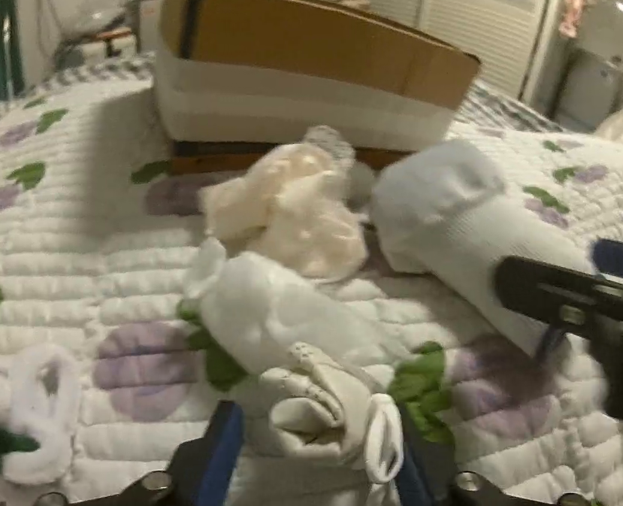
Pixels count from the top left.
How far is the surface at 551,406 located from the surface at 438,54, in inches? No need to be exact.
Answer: 9 inches
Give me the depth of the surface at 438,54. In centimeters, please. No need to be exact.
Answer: 21 centimeters
